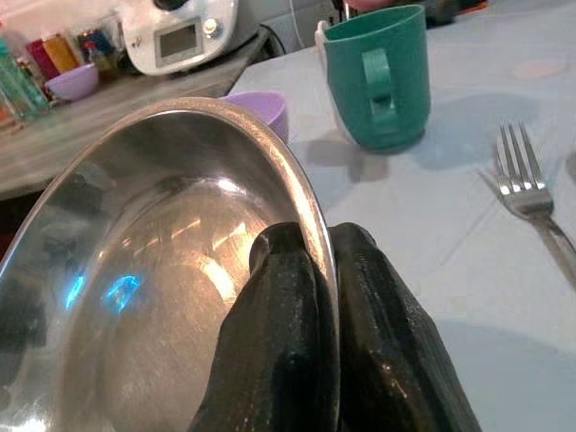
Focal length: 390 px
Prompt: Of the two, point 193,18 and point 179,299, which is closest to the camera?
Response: point 179,299

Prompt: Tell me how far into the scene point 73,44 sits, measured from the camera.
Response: about 106.5 centimetres

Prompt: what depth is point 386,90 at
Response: about 24.7 centimetres

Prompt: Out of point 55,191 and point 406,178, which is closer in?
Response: point 55,191

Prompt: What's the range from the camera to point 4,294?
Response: about 16.2 centimetres

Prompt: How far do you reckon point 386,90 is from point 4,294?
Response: about 23.2 centimetres

